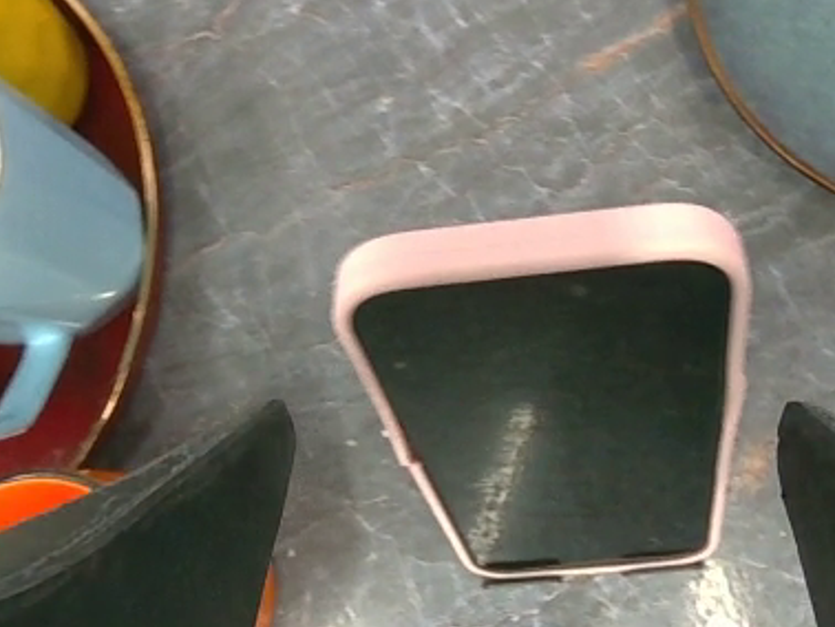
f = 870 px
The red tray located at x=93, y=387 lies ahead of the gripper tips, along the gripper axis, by 11 cm.
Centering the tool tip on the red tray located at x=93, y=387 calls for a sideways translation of 17 cm to the left.
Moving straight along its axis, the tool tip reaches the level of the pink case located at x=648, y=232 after 2 cm.
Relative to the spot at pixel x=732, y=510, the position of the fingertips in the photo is higher.
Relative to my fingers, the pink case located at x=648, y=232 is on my right.
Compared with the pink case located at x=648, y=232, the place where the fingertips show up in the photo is lower.
